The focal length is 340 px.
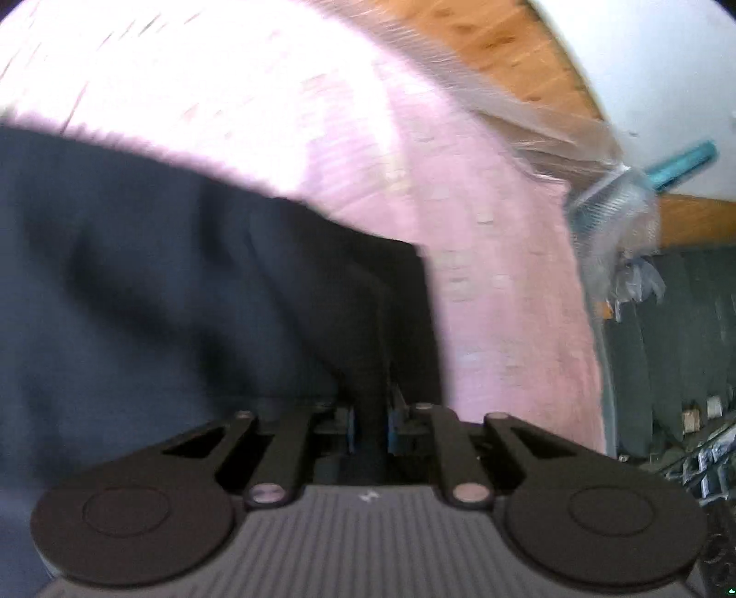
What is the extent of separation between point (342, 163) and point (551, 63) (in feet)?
1.614

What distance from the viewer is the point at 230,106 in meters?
0.218

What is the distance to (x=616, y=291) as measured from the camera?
4.057ft

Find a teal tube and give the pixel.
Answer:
(685,161)

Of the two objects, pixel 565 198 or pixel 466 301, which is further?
pixel 565 198

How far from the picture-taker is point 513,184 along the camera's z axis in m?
0.531

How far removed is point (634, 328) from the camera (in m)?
1.249

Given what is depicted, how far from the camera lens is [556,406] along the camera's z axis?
0.435 m

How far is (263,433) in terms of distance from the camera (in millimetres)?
89

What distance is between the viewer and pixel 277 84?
0.829 feet

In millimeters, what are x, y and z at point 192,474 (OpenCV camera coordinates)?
(-39, 35, 62)

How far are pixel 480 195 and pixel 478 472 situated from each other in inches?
17.02

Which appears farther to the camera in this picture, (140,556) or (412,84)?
(412,84)

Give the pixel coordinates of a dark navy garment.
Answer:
(161,299)

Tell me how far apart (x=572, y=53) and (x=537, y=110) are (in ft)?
0.488

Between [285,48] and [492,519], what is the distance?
39.7 centimetres

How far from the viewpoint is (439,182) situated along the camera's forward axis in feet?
1.214

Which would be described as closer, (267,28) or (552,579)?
(552,579)

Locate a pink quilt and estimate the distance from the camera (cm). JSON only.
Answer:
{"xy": [483, 230], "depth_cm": 40.8}

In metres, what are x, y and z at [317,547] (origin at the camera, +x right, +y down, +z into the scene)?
(-0.009, 0.038, 0.046)
